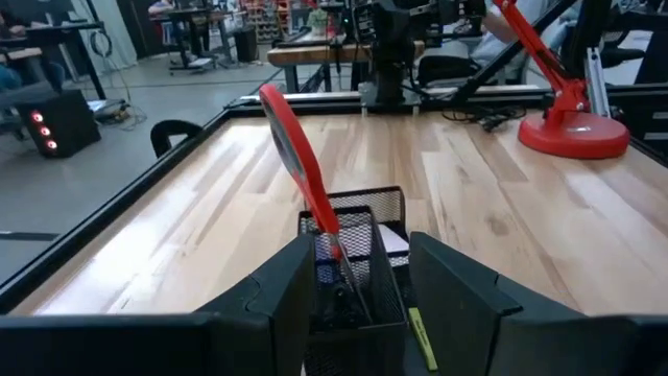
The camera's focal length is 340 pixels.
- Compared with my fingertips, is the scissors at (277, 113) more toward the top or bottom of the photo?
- The scissors at (277, 113) is nearer the top of the photo than the fingertips.
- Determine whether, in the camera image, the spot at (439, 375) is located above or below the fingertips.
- The spot at (439, 375) appears below the fingertips in the camera image.
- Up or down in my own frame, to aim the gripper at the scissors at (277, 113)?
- Go up.
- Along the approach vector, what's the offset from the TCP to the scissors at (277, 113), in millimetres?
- 100 mm or so.
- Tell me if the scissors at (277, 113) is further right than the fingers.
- no
